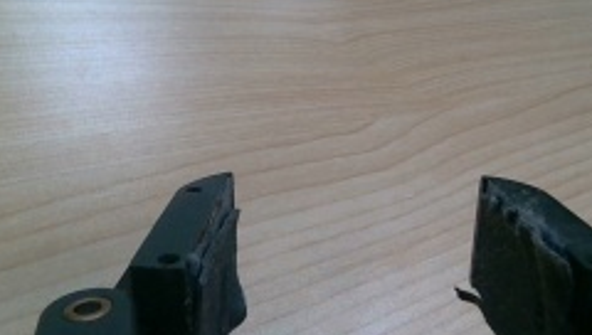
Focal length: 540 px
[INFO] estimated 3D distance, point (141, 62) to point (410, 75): 10.9 cm
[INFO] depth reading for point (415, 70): 23.2 cm
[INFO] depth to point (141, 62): 18.6 cm
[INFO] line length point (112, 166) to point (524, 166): 14.8 cm
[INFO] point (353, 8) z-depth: 25.7 cm
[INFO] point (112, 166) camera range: 15.0 cm
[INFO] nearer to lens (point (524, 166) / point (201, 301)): point (201, 301)
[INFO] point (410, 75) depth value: 22.7 cm
